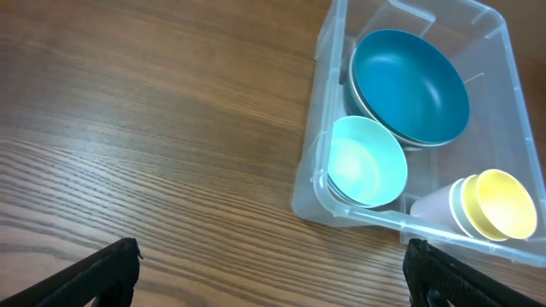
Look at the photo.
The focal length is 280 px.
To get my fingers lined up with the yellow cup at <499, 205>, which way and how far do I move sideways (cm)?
right 24.5
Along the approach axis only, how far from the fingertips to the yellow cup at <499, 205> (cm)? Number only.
17.2
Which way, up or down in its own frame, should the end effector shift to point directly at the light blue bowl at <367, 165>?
down
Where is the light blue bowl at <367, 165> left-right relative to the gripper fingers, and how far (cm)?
right 13.2
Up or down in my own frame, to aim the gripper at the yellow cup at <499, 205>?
down
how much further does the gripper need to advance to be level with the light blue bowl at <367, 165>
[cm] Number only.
27.7
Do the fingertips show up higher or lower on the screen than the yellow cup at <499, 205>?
lower
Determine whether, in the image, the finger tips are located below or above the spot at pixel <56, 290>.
above
